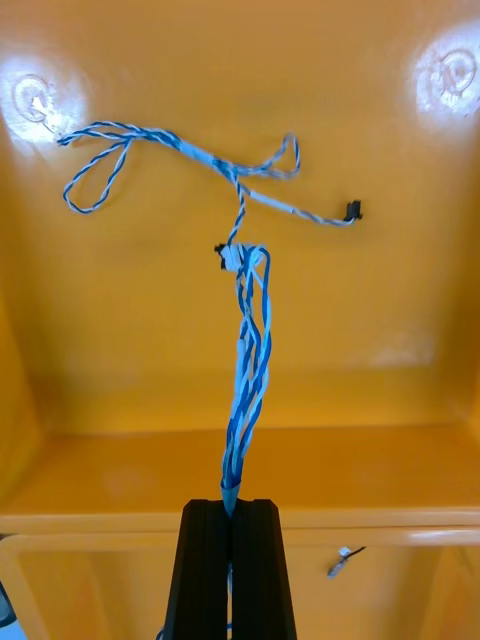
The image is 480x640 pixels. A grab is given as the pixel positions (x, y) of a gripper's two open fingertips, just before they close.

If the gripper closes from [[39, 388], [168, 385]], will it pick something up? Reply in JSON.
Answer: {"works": false, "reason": "misses"}

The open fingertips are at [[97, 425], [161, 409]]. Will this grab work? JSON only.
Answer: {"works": false, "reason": "misses"}

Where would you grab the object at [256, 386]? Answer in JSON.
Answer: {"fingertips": [[207, 401], [272, 398]]}

